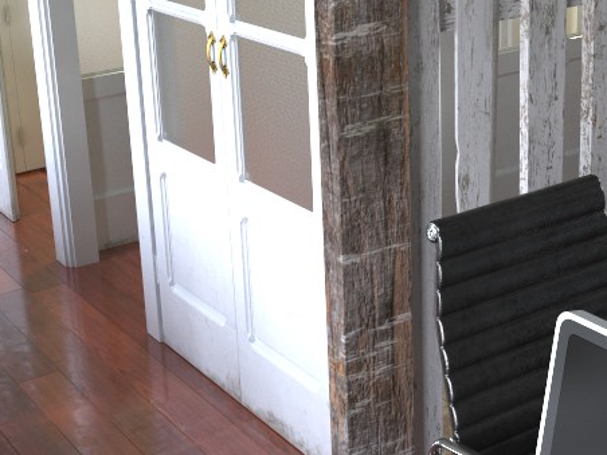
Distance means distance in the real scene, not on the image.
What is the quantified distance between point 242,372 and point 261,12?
3.69ft

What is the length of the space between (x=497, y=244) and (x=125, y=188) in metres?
2.80

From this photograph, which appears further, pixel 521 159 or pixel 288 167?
pixel 288 167

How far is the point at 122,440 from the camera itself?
3461mm

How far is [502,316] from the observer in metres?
2.25

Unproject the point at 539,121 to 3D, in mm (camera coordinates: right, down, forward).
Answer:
(531, -240, 2677)

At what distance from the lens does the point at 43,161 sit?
581 centimetres

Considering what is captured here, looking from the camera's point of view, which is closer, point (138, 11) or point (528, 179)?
point (528, 179)

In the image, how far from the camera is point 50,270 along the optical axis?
15.2 feet

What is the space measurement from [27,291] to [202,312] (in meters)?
1.04

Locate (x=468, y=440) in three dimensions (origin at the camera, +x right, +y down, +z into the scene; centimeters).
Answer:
(30, 38, 219)

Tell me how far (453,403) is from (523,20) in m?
0.89

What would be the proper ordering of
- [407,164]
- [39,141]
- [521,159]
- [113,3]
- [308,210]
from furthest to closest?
[39,141] > [113,3] > [308,210] > [521,159] > [407,164]

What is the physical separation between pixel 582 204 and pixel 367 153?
0.43 metres

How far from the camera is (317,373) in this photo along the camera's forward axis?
3.21m

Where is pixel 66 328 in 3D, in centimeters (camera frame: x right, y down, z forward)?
(-83, 35, 416)

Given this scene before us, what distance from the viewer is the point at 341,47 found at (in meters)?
2.26

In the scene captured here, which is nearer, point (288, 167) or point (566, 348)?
point (566, 348)

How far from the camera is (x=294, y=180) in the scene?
10.1 ft

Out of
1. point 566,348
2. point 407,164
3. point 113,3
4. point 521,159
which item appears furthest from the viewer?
point 113,3

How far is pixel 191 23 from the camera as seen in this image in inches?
132

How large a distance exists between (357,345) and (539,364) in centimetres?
40

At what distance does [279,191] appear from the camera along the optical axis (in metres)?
3.15
